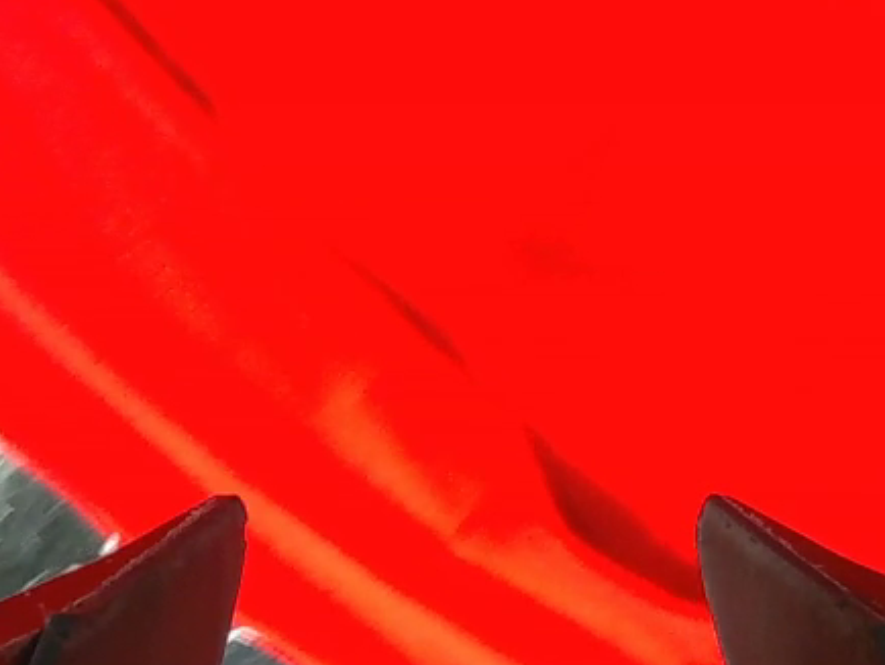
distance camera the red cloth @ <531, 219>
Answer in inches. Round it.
From the lens, the red cloth @ <531, 219> is about 6 in away.

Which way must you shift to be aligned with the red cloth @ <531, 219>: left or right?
Compared with the jaws, the red cloth @ <531, 219> is off to the right.

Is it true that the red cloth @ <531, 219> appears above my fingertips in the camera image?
Yes.

